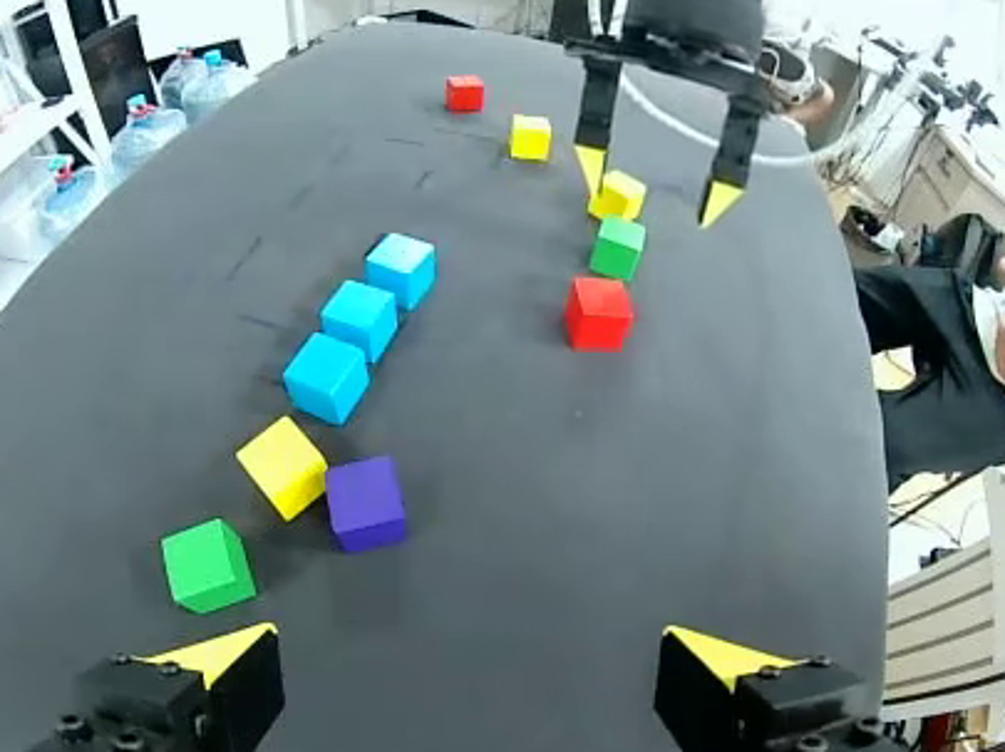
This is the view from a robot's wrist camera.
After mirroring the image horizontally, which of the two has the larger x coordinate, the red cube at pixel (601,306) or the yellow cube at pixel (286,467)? The yellow cube.
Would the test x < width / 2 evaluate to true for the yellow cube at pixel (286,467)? Yes.
